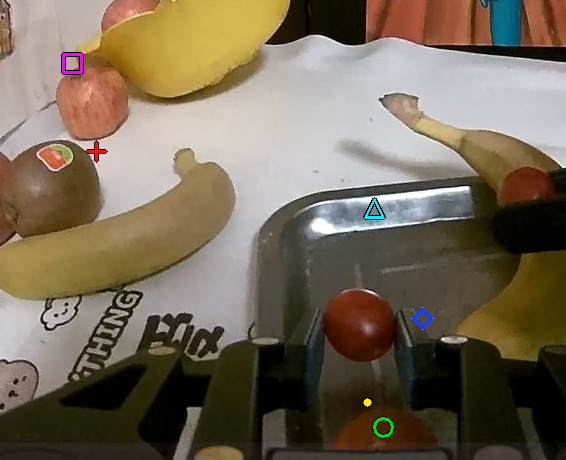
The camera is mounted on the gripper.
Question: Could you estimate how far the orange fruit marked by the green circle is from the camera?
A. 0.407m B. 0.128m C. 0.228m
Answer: B

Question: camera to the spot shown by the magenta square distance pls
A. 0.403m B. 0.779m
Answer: A

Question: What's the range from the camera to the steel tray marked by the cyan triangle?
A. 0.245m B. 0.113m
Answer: A

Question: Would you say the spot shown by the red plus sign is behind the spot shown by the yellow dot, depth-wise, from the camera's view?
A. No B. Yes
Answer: B

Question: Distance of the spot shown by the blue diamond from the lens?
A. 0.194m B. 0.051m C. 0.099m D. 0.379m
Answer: A

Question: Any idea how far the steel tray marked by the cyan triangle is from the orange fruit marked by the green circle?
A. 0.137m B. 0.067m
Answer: A

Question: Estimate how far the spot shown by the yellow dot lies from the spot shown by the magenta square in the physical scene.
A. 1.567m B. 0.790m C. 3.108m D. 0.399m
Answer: D

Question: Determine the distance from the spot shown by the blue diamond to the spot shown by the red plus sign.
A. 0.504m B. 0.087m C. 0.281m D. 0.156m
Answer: C

